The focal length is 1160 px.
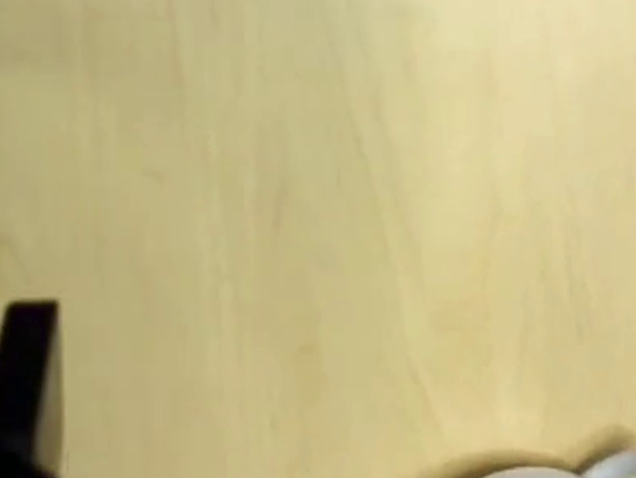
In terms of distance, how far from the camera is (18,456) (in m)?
0.114

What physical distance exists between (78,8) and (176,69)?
0.173 ft

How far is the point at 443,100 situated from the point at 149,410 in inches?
8.41

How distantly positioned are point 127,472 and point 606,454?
25.4 cm

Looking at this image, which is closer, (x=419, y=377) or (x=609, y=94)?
(x=609, y=94)

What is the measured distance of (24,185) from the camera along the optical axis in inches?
21.30

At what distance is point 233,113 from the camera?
0.545 metres

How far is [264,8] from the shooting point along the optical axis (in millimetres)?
529

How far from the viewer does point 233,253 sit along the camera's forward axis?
57.1 cm

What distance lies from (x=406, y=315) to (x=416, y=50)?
0.135 meters

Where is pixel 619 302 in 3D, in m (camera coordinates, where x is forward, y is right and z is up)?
(0.615, 0.149, -0.032)

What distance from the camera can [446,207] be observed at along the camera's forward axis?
1.902ft

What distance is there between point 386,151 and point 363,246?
0.162 feet

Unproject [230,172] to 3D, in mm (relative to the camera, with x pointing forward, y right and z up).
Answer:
(555, -42, 32)

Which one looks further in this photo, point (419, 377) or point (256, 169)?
point (419, 377)

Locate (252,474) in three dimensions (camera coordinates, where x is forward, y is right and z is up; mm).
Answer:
(617, -35, -124)

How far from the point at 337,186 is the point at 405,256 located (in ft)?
0.169

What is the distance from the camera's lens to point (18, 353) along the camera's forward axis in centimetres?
13.6

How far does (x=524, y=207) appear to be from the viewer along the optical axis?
23.10 inches

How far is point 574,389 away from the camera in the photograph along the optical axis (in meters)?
0.629
